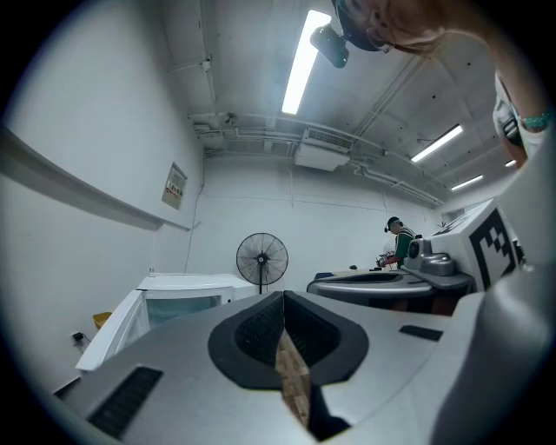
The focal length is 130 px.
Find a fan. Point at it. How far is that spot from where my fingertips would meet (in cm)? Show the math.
Where the fingertips would meet: pixel (289, 284), depth ≈ 11.0 cm
Fan: pixel (261, 258), depth ≈ 187.4 cm
Forward = object depth - fingertip depth = 187.4 - 11.0 = 176.4 cm
Right of the fingertips ≈ -27.7 cm
Down from the fingertips ≈ 44.9 cm
Distance = √(forward² + right² + down²) = √(176.4² + (-27.7)² + 44.9²) = 184.1 cm
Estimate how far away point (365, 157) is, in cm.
230.0
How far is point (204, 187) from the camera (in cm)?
218.3
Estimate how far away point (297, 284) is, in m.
2.100
